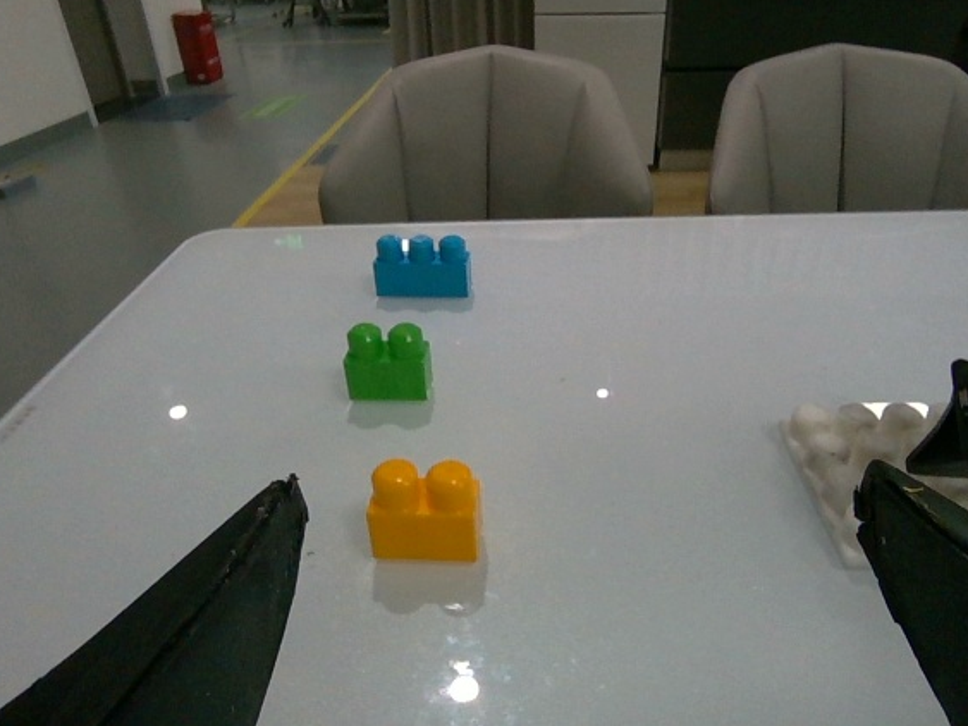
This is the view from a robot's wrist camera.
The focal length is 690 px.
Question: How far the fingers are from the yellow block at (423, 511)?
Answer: 30.8 centimeters

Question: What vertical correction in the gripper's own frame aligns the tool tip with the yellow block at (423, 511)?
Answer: down by 22.0 centimeters

